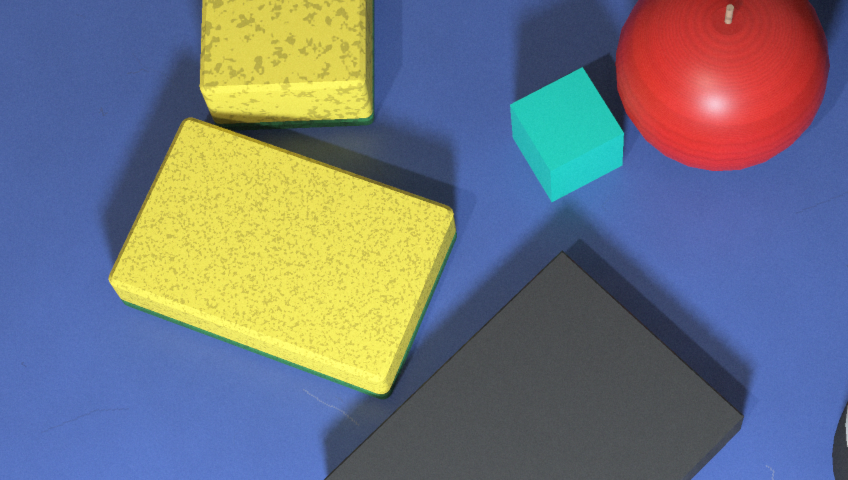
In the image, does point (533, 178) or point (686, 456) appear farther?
point (533, 178)

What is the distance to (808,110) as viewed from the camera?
70.6cm

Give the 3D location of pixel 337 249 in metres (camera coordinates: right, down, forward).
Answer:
(-0.031, 0.003, 0.722)

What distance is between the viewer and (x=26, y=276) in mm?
755

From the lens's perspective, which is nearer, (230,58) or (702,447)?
(702,447)

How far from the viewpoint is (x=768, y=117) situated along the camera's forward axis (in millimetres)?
695

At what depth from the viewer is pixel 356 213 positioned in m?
0.726

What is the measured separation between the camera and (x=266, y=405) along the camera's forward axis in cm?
73.0

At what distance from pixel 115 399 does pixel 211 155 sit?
9.7cm

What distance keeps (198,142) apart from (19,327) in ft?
0.320

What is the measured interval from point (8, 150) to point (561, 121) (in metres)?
0.218

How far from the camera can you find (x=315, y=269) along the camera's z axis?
0.719 m

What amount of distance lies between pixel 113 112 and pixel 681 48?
228 millimetres

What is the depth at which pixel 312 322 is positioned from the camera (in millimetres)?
712

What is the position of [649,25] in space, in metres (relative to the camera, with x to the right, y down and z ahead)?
(0.080, -0.076, 0.704)

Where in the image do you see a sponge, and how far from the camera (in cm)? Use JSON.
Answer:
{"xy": [285, 257], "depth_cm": 72.2}

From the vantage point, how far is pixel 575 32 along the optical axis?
0.774 m
